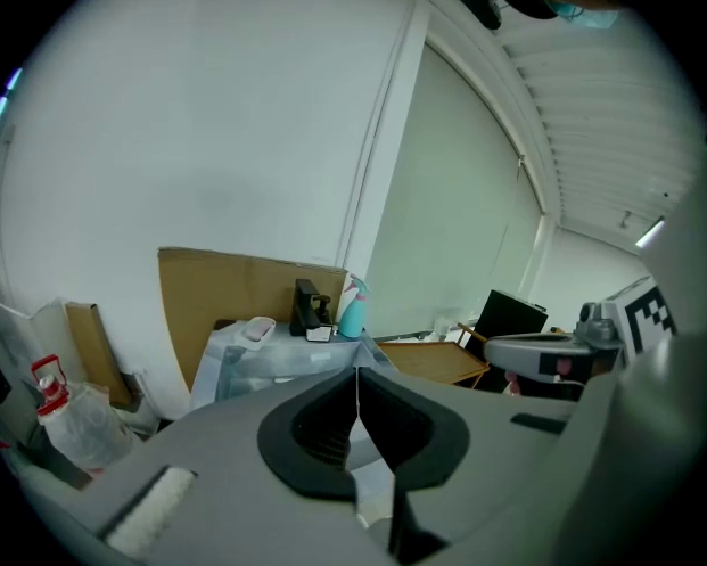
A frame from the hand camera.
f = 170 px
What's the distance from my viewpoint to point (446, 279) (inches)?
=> 50.7 inches
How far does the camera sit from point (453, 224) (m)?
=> 1.101 meters
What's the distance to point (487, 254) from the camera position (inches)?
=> 58.4 inches
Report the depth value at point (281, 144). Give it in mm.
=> 388 millimeters
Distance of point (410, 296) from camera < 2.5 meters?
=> yes
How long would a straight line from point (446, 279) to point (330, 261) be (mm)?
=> 1086 millimeters
